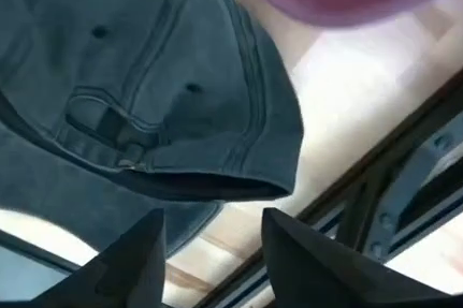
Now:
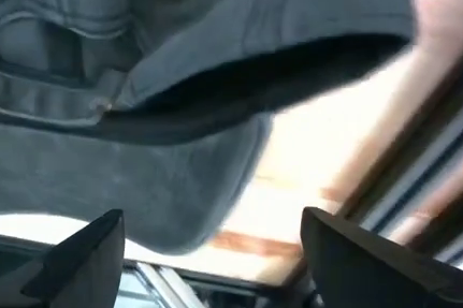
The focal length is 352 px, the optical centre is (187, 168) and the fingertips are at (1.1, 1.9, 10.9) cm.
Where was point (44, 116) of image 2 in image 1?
[85, 158]
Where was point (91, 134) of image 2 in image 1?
[108, 177]
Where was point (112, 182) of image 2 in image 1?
[104, 208]
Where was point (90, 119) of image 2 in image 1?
[114, 169]
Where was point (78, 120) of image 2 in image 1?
[106, 167]
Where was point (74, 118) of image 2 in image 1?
[104, 165]
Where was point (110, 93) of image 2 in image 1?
[135, 160]
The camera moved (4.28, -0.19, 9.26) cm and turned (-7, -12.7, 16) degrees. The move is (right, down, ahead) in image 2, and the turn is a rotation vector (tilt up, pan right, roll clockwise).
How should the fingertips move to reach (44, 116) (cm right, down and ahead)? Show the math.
Same point in image 1: (85, 158)
Lens distortion: small
With the camera's turn undone = (85, 158) rotated by (7, 12.7, -16) degrees = (160, 133)
Parallax in x = 160 - 44 = 116 px
Pixels from centre = 160 - 187 = -27 px
Depth = (focal length · move right - pixels from centre · move ahead) / parallax = (352 · 4.28 - (-27) · 9.26) / 116 = (1506.56 - (-250.02)) / 116 = 1756.58 / 116 = 15.1 cm
Right of the camera = (x - centre x) · depth / focal length = (44 - 187) · 15.1 / 352 = -6.1 cm
Down from the camera = (y - centre y) · depth / focal length = (116 - 168) · 15.1 / 352 = -2.2 cm
Offset = (right, down, depth) - fingertips = (-6.1, -2.2, 15.1) - (1.1, 1.9, 10.9) = (-7.2, -4.1, 4.2) cm
Would the fingertips close on that exact spot? no
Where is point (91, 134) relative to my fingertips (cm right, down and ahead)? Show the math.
Same point in image 1: (108, 177)
Lens distortion: small
With the camera's turn undone = (108, 177) rotated by (7, 12.7, -16) degrees = (186, 145)
Parallax in x = 186 - 91 = 95 px
Pixels from centre = 186 - 187 = -1 px
Depth = (focal length · move right - pixels from centre · move ahead) / parallax = (352 · 4.28 - (-1) · 9.26) / 95 = (1506.56 - (-9.26)) / 95 = 1515.82 / 95 = 16.0 cm
Right of the camera = (x - centre x) · depth / focal length = (91 - 187) · 16.0 / 352 = -4.4 cm
Down from the camera = (y - centre y) · depth / focal length = (134 - 168) · 16.0 / 352 = -1.5 cm
Offset = (right, down, depth) - fingertips = (-4.4, -1.5, 16.0) - (1.1, 1.9, 10.9) = (-5.5, -3.4, 5.1) cm
Would the fingertips close on that exact spot? no
